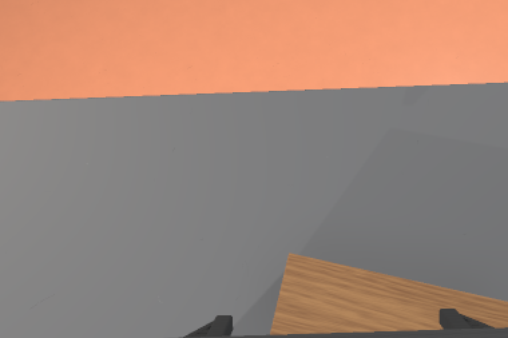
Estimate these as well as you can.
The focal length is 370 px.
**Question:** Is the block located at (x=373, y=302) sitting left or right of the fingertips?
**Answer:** Looks like right.

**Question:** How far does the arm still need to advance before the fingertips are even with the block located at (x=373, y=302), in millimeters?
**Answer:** Around 22 mm to go.

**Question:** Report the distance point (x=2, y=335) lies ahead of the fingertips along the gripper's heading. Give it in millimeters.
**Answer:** 67 mm forward.

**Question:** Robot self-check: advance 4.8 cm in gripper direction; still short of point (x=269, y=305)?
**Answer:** yes

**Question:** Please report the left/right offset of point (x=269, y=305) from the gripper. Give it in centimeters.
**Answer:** About 3.6 cm to the left, I think.

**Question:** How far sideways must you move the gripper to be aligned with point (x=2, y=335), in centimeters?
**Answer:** Roughly 20.3 cm to the left for point (x=2, y=335).

